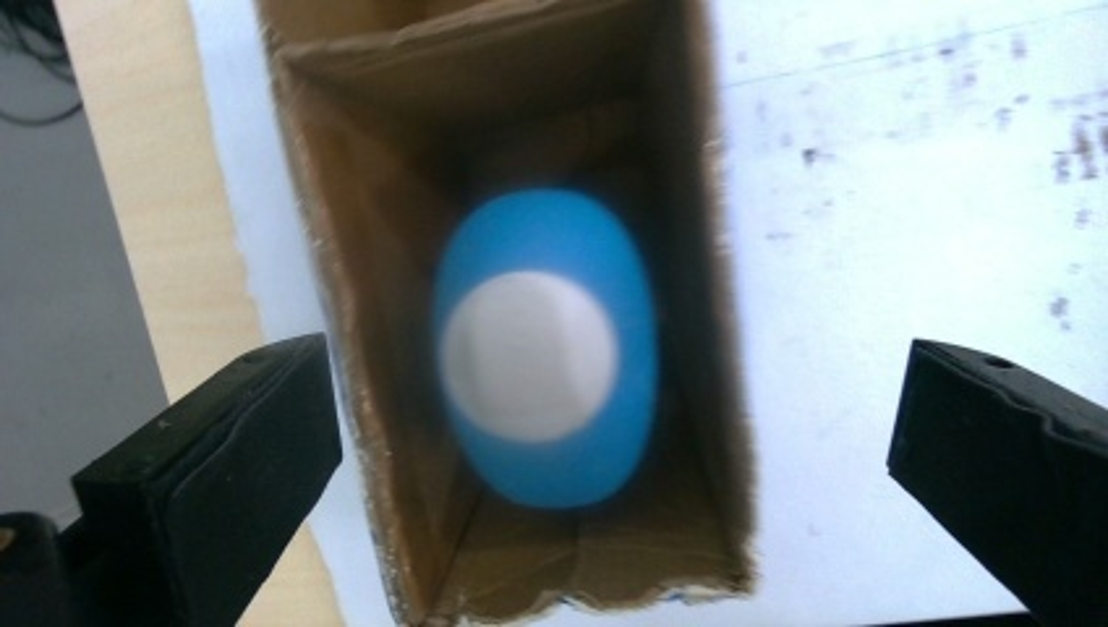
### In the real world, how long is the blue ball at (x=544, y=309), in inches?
approximately 3.0 in

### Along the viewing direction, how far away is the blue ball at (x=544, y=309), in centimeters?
approximately 10.8 cm

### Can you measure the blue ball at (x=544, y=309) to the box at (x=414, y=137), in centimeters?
approximately 14.1 cm

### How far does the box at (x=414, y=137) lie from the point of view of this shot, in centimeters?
approximately 21.9 cm

